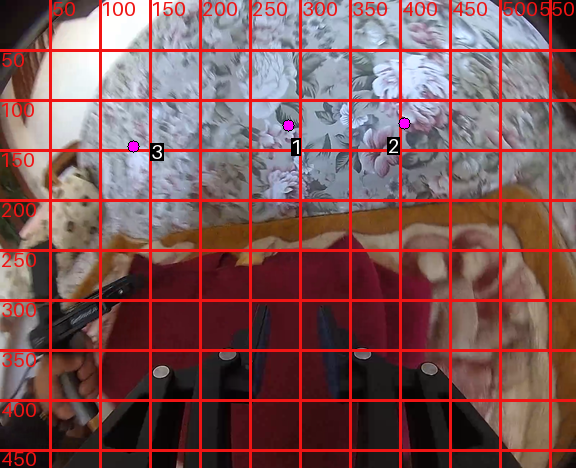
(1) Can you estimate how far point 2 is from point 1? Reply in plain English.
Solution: I get 0.164 m.
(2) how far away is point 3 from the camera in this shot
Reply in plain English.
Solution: Somewhere near 0.408 m.
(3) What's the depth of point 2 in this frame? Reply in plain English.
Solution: Roughly 0.224 m from the viewpoint.
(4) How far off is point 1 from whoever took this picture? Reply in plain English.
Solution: Looks like 0.284 m.
